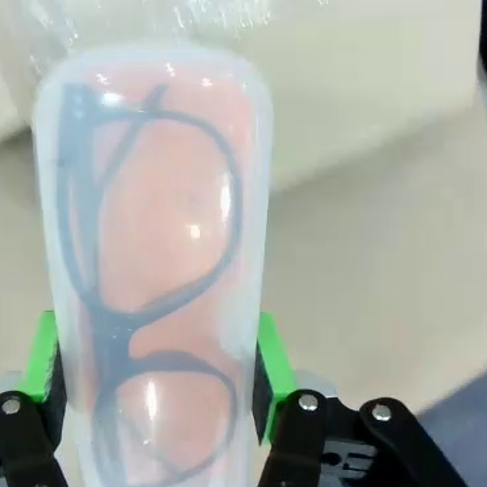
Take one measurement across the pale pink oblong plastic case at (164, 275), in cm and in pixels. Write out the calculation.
Real size ≈ 5.7 cm
Opposite edges: (50, 275), (262, 275)
Apparent size = 262 - 50 = 212 px
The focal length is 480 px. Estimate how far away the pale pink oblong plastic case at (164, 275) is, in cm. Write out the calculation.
Depth = focal length · real size / apparent size = 480 · 5.7 / 212 = 12.9 cm
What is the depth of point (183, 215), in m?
0.118
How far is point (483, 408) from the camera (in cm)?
170.8
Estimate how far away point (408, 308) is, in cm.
46.1
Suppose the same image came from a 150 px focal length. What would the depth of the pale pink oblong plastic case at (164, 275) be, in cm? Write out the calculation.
Depth = focal length · real size / apparent size = 150 · 5.7 / 212 = 4.0 cm
